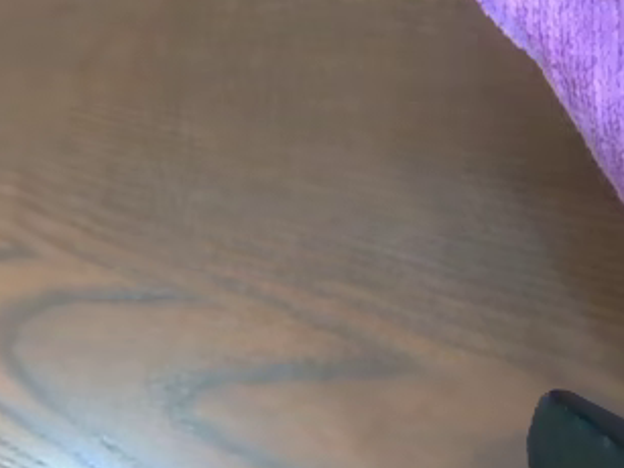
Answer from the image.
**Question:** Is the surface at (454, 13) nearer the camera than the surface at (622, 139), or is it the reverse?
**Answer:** surface at (622, 139)

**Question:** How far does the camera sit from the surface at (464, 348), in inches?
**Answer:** 11.6

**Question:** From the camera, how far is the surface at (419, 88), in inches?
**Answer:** 13.0

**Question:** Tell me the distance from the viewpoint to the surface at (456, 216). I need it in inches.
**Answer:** 12.2

